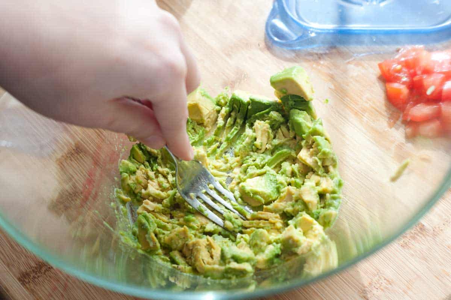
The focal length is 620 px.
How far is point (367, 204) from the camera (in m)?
0.364
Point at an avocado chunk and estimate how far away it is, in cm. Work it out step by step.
Pixel: (293, 83)
Opposite edges: (271, 76), (313, 89)
Apparent size = √((313 - 271)² + (89 - 76)²) = 44 px
Physical size ≈ 2.8 cm
Distance = focal length · physical size / apparent size = 620 · 2.8 / 44 = 39.5 cm
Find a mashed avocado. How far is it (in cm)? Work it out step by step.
Pixel: (256, 178)
Opposite edges: (135, 241), (328, 138)
Apparent size = √((328 - 135)² + (241 - 138)²) = 219 px
Physical size ≈ 13.9 cm
Distance = focal length · physical size / apparent size = 620 · 13.9 / 219 = 39.4 cm
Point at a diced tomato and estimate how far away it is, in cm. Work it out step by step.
Pixel: (395, 72)
Opposite edges: (379, 63), (411, 81)
Apparent size = √((411 - 379)² + (81 - 63)²) = 37 px
Physical size ≈ 2.4 cm
Distance = focal length · physical size / apparent size = 620 · 2.4 / 37 = 40.2 cm
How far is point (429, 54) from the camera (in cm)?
41.4
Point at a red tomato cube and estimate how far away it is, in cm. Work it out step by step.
Pixel: (424, 112)
Opposite edges: (408, 115), (439, 108)
Apparent size = √((439 - 408)² + (115 - 108)²) = 32 px
Physical size ≈ 2.0 cm
Distance = focal length · physical size / apparent size = 620 · 2.0 / 32 = 38.8 cm
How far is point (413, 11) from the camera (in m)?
0.438
